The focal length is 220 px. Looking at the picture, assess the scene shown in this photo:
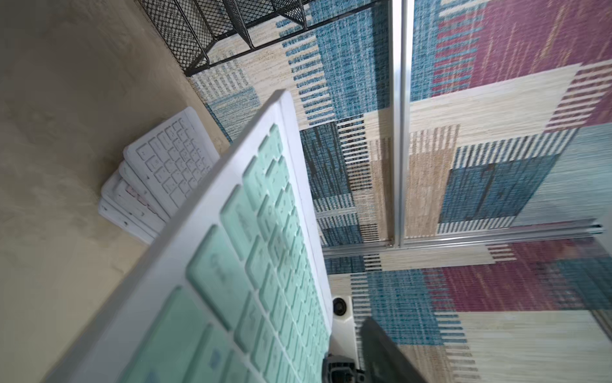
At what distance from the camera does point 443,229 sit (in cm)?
78.9

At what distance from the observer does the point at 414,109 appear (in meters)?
0.480

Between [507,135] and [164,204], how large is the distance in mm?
697

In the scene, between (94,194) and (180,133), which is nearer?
(94,194)

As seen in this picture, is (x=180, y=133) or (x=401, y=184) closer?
(x=180, y=133)

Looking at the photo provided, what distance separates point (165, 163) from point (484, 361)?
926 millimetres

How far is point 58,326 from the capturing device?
184 millimetres

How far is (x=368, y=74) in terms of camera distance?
430mm

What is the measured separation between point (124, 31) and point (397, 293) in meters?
0.936

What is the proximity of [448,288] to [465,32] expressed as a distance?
708 mm

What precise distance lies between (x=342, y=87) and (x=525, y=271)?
2.657 feet

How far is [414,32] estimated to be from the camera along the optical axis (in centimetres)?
37.8

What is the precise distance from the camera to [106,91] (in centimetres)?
24.6

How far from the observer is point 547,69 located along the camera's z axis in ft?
1.364

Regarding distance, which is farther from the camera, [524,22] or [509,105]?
[509,105]

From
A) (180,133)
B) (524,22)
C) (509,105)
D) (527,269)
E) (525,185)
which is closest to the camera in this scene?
(180,133)

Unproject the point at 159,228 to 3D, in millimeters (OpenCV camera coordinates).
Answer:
(-196, 46, 285)

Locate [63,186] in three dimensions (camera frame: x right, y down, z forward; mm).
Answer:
(-232, -4, 198)

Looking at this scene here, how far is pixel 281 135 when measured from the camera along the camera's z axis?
0.108m

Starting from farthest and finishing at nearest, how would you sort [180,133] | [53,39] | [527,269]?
[527,269] > [180,133] > [53,39]

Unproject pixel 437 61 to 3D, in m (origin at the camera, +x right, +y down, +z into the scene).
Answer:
(0.242, -0.226, 0.410)

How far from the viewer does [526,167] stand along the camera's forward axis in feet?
1.891

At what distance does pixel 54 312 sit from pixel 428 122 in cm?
63.5
